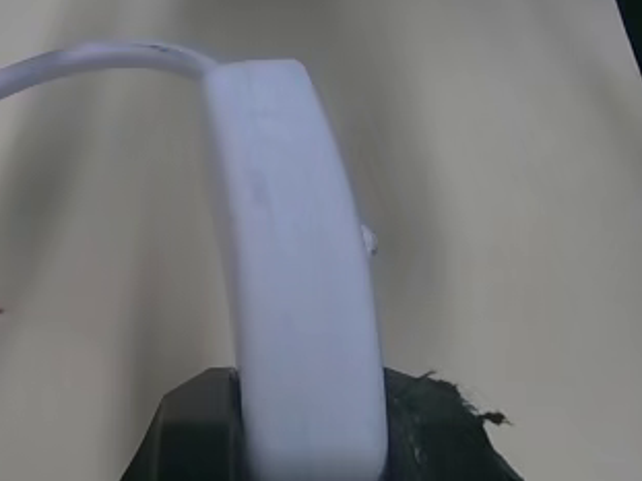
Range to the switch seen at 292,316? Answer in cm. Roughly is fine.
8 centimetres.
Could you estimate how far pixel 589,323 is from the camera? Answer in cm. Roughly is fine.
19 centimetres.
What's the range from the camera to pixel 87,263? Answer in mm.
176 millimetres.
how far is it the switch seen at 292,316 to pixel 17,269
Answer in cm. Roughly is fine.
11 centimetres.
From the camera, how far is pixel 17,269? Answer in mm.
171 millimetres.
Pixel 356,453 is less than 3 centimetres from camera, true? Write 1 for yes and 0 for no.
0
